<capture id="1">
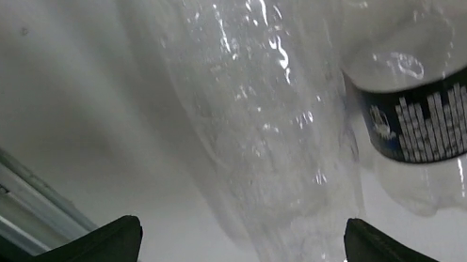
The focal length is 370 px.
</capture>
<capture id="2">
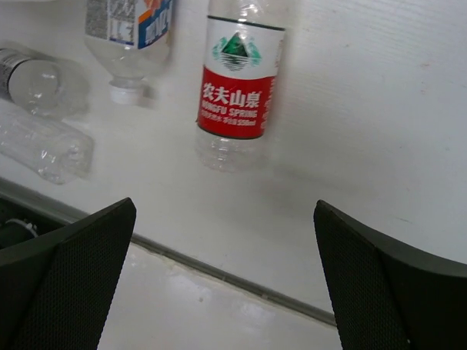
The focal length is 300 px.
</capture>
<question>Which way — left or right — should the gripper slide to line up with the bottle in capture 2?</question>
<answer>Left</answer>
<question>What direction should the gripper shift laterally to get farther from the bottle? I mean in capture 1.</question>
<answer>Left</answer>
